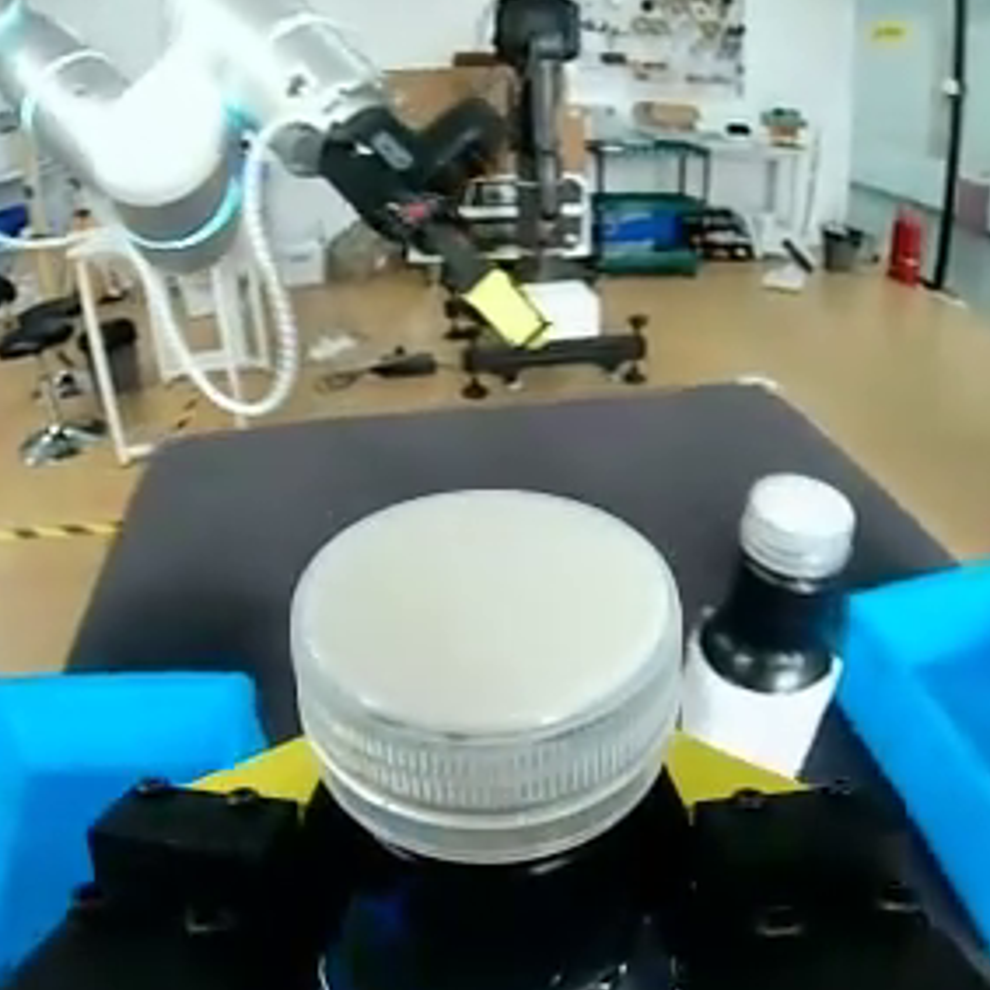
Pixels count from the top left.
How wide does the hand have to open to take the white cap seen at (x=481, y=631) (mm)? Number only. 43
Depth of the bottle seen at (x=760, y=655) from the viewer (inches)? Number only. 10.6
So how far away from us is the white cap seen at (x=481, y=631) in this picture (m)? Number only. 0.080
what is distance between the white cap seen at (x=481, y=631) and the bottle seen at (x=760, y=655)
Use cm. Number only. 21.8
